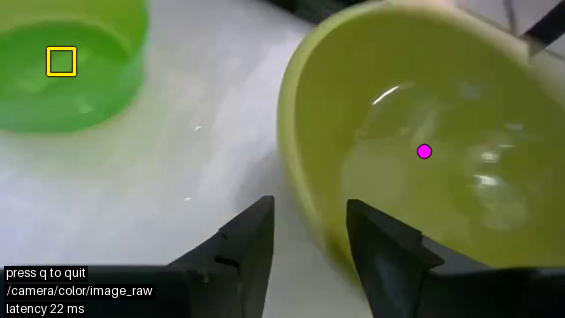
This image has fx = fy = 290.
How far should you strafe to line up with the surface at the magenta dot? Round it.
right: 3 in
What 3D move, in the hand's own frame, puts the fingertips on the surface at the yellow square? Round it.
left: 6 in; up: 2 in; forward: 4 in
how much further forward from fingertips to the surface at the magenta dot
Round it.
approx. 3 in
